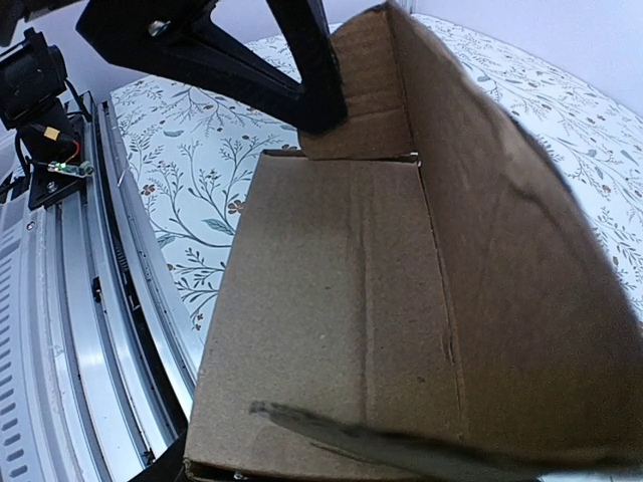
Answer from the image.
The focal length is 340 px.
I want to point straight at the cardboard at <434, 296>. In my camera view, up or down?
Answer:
Direction: up.
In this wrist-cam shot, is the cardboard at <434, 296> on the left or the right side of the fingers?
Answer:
From what I can see, right.
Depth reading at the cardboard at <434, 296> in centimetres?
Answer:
Around 8.3 cm.
